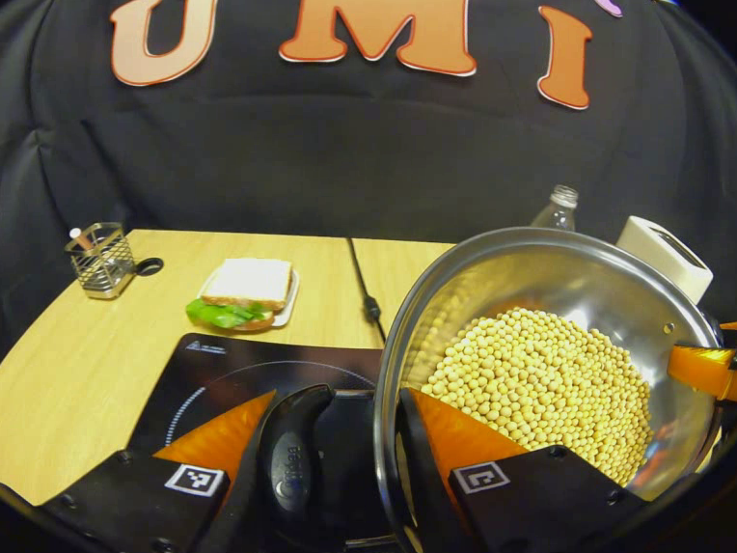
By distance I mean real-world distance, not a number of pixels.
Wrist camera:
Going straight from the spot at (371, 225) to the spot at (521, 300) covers 38.3 centimetres.
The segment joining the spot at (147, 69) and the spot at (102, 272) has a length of 42.5 centimetres.
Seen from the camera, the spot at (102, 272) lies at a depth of 30.6 centimetres.
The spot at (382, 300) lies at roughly 45.4 centimetres from the camera.
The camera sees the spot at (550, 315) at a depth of 24.9 centimetres.
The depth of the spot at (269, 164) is 47.8 centimetres.
